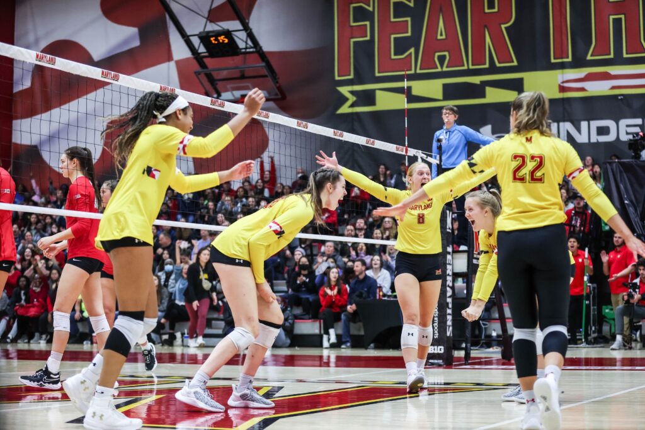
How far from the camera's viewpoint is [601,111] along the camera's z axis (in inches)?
670

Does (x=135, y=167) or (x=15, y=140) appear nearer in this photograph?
(x=135, y=167)

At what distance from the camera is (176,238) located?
1767 centimetres

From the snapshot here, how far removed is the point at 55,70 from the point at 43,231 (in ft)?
18.8

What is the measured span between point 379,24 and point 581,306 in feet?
30.0

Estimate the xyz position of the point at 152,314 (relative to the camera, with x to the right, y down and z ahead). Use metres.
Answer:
(-1.04, 0.61, 4.52)

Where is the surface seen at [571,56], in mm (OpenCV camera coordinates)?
(5804, -3683, 17266)

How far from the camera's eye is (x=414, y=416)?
4891 millimetres

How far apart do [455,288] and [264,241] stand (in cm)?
707

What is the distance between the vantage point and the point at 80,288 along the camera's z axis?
6.68 m

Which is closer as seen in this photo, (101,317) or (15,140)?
(101,317)

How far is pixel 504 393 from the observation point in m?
6.28

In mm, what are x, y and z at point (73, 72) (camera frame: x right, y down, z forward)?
(-2142, -1229, 6371)

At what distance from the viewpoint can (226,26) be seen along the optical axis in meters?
20.4

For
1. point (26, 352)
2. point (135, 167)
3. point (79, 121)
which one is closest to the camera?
point (135, 167)

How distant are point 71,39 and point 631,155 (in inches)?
629

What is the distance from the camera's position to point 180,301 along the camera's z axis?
50.9ft

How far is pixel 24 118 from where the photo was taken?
22.0 metres

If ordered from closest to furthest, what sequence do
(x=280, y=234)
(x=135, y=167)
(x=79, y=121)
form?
(x=135, y=167), (x=280, y=234), (x=79, y=121)

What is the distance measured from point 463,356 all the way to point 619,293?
3919mm

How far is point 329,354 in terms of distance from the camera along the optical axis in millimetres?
12461

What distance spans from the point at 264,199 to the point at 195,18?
6.99 meters

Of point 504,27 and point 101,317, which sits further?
point 504,27
